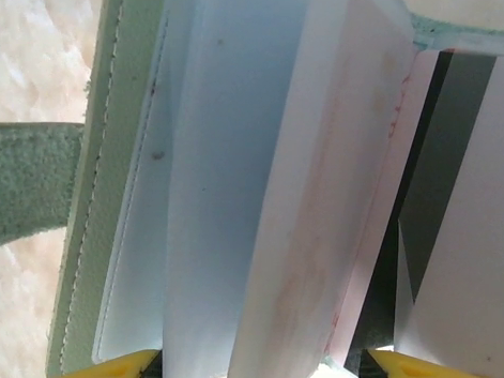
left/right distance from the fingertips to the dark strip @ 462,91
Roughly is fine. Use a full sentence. The left-right offset of the dark strip @ 462,91 with respect to the end effector is 5 centimeters to the right.
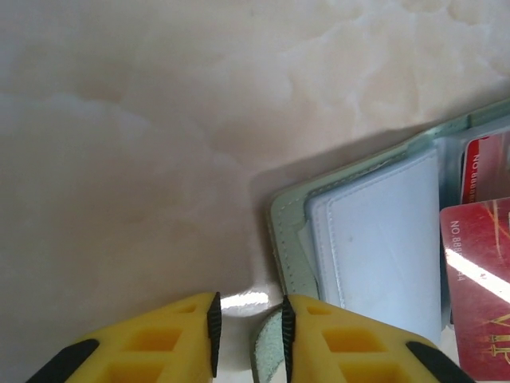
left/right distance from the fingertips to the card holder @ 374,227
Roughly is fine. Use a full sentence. The left-right offset of the card holder @ 374,227 with respect to the end effector is 4 centimeters to the right.
